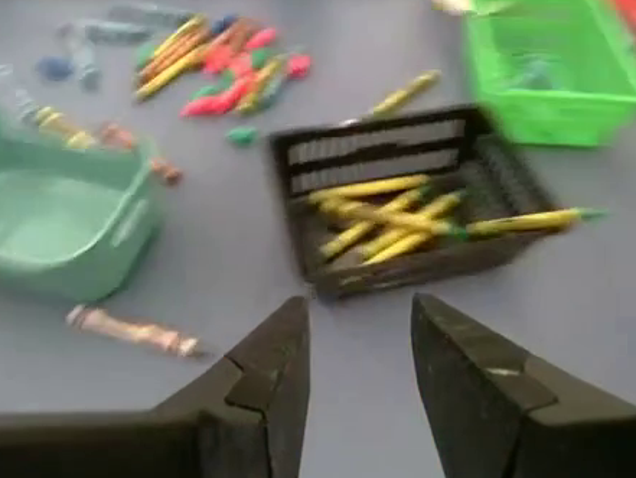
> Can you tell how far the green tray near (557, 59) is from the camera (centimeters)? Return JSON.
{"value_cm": 45.4}
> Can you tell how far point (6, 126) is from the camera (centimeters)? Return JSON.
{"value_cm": 31.5}
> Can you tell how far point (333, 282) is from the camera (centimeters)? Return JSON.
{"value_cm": 27.0}
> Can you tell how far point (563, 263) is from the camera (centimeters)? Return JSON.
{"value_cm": 31.6}
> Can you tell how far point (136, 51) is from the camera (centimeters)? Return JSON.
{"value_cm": 45.2}
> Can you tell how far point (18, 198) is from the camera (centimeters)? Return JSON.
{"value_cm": 33.3}
